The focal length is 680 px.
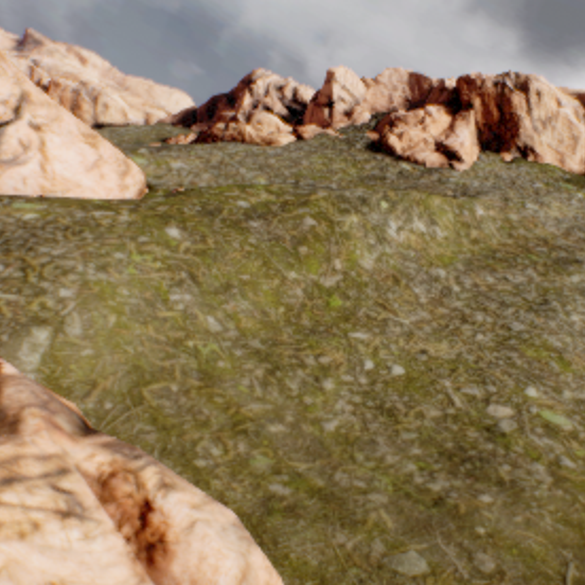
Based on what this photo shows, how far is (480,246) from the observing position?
5248 centimetres

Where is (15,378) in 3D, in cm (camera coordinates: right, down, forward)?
(-807, 260, 2173)

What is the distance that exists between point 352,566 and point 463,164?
6196 cm

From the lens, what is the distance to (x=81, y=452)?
66.8 feet

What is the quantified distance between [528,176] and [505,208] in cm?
1401

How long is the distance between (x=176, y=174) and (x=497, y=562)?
2098 inches

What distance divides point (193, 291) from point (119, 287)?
12.5 feet

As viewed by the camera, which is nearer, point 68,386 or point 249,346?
point 68,386

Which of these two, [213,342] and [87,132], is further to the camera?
[87,132]

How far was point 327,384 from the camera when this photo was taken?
3184 centimetres

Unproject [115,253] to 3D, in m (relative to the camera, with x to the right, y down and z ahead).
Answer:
(-8.28, -1.86, 34.56)

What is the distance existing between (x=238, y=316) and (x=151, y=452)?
11.7 metres

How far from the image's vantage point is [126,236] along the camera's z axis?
3653cm

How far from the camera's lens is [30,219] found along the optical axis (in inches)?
1477

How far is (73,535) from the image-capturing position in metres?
17.5

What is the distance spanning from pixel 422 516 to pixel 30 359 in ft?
50.8

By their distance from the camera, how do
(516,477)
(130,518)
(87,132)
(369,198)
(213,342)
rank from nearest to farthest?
(130,518), (516,477), (213,342), (87,132), (369,198)

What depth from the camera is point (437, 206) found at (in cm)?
5402

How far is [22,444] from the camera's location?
19096mm

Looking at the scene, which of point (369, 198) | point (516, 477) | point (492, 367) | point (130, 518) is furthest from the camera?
point (369, 198)

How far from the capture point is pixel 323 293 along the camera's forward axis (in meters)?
39.4

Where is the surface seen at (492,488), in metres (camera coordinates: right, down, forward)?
(7.67, 7.46, 24.77)

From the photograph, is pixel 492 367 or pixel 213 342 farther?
pixel 492 367
